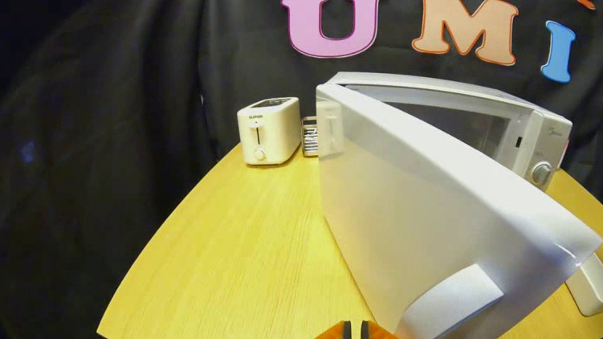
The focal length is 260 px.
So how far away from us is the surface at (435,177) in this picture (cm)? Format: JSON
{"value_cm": 11.4}
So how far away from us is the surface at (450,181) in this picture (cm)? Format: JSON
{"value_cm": 10.3}
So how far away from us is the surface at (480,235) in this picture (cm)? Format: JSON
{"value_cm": 8.4}
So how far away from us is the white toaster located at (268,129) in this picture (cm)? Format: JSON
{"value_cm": 57.9}
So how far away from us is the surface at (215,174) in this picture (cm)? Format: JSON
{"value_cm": 61.3}
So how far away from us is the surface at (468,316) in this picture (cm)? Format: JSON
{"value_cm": 6.9}
